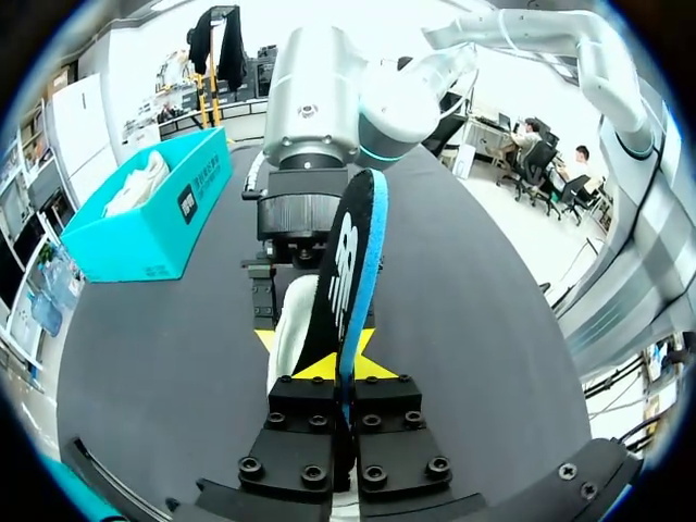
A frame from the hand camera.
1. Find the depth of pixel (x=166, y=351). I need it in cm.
around 22.1cm
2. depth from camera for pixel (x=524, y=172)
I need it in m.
around 2.132m
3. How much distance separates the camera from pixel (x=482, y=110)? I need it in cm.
around 234.5cm
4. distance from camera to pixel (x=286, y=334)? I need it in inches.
around 7.3in
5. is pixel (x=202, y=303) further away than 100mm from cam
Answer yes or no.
yes
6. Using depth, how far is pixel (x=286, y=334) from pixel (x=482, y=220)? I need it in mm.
around 505mm
